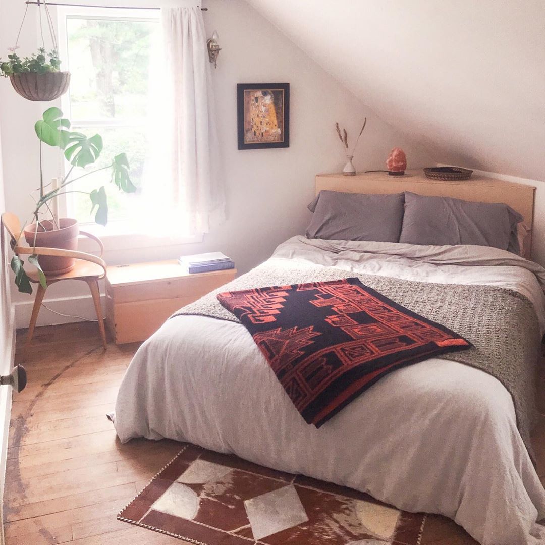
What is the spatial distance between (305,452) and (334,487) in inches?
6.8

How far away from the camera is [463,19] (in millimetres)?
2570

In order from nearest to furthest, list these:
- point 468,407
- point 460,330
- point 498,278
point 468,407
point 460,330
point 498,278

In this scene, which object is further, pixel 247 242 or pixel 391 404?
pixel 247 242

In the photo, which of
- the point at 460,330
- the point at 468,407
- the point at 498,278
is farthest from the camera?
the point at 498,278

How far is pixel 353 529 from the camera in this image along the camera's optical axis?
2137mm

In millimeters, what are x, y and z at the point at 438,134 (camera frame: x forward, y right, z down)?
(4117, 1078, -895)

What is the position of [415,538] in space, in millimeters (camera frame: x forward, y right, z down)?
(2092, 470, 875)

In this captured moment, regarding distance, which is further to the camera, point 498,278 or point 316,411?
point 498,278

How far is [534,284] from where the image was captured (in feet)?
10.7

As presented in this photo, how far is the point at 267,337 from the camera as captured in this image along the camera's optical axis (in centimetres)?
248

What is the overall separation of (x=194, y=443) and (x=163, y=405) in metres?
0.20

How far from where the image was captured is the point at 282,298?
293 cm

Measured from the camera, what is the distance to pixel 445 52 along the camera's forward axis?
117 inches

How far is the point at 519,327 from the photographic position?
2715 millimetres

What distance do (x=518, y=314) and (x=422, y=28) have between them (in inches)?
53.6

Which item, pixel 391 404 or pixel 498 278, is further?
pixel 498 278

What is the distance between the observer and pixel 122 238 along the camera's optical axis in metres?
4.07

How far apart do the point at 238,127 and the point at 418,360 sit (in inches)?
95.3

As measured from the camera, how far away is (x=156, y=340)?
262cm

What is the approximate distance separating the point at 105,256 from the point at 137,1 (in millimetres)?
1558

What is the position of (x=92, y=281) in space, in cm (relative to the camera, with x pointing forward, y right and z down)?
(356, -101, 5)

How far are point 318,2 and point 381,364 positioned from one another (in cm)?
205
